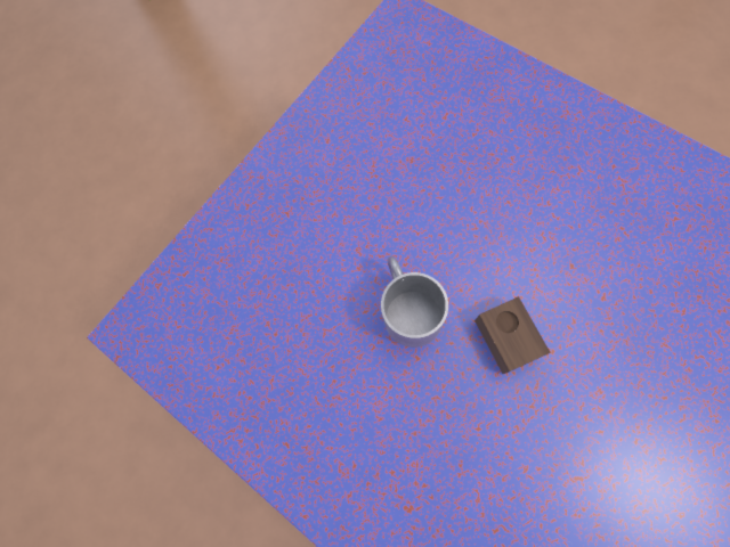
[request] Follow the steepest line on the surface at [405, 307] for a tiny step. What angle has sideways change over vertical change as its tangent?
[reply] approximately 90°
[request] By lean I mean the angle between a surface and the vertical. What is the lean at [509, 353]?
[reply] approximately 89°
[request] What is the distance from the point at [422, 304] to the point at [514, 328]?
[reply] approximately 11.7 centimetres
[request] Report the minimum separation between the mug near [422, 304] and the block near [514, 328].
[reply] approximately 4.0 centimetres
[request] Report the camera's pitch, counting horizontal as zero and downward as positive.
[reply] approximately 73°
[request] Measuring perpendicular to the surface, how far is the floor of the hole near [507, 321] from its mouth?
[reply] approximately 0.8 centimetres
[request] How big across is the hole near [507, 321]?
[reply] approximately 2.6 centimetres
